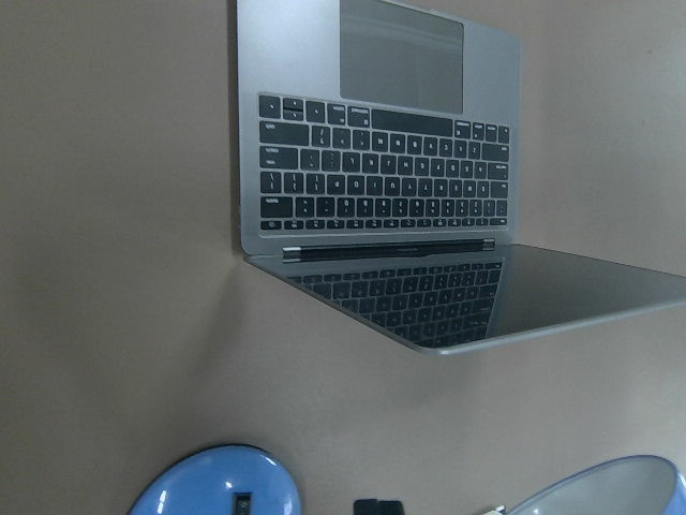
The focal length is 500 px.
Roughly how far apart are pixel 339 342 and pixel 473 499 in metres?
0.260

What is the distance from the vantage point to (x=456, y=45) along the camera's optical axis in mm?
460

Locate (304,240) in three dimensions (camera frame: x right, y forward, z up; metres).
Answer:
(-0.030, 0.392, 0.015)

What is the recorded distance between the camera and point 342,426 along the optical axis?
1.435 feet

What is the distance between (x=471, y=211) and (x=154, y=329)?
0.307m

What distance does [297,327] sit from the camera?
405mm

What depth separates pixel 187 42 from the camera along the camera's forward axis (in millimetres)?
341

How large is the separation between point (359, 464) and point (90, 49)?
1.267 feet

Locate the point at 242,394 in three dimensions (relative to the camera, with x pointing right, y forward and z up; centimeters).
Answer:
(-7.8, 38.4, -10.3)

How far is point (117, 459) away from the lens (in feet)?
1.112

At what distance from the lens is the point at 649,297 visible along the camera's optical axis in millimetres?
304

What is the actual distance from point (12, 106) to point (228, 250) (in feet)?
0.517

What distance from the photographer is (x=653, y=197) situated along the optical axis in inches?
27.08

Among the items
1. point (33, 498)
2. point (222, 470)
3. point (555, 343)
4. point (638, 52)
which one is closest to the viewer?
point (33, 498)

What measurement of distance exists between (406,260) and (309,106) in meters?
0.143

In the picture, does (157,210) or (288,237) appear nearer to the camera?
(157,210)

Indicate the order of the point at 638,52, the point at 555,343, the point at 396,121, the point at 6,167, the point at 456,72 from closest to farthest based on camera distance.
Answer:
the point at 6,167 → the point at 396,121 → the point at 456,72 → the point at 555,343 → the point at 638,52

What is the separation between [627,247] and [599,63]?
23.9 centimetres

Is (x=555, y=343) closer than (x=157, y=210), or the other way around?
(x=157, y=210)

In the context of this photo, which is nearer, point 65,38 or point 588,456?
point 65,38

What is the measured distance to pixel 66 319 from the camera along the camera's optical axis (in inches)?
12.42

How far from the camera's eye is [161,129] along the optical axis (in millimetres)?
336

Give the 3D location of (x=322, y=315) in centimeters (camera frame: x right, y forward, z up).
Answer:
(-1.8, 41.7, -4.6)
